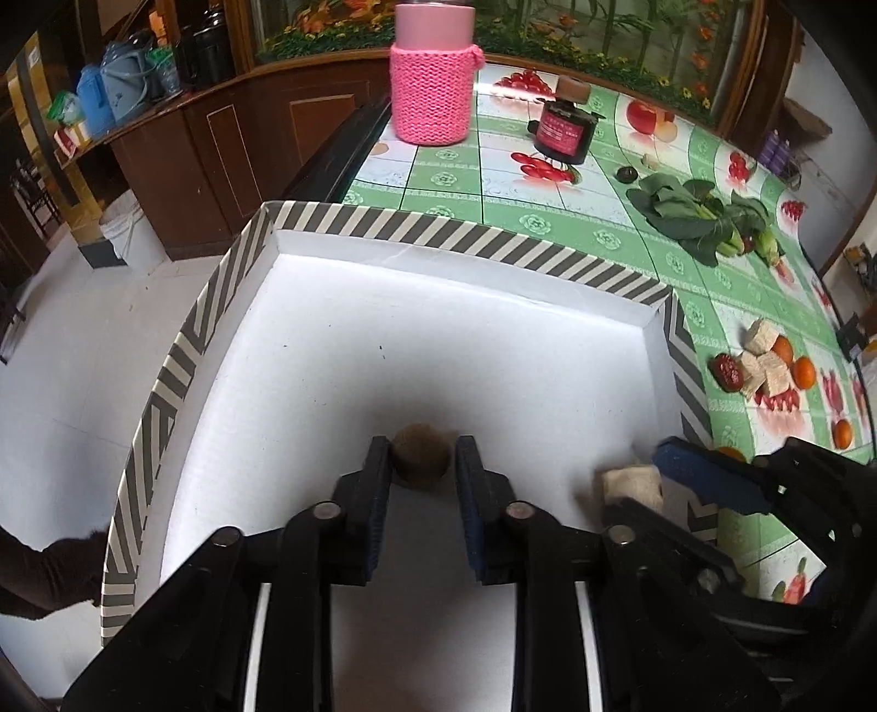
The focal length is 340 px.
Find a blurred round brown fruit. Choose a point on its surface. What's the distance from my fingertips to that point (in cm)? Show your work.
Where the fingertips would meet: pixel (422, 447), depth ≈ 13.1 cm
Blurred round brown fruit: pixel (420, 457), depth ≈ 11.1 cm
Ahead = object depth − fingertip depth = 11.1 − 13.1 = -2.0 cm
Right of the fingertips ≈ 0.0 cm
Down from the fingertips ≈ -0.2 cm
Total distance = √(ahead² + right² + down²) = √((-2.0)² + 0.0² + (-0.2)²) = 2.0 cm
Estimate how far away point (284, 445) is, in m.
0.125
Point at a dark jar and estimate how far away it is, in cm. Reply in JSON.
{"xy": [565, 131], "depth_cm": 24.9}
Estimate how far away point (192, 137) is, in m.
0.757
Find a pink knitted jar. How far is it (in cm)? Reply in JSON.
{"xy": [433, 93], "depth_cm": 22.5}
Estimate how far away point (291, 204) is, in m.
0.147
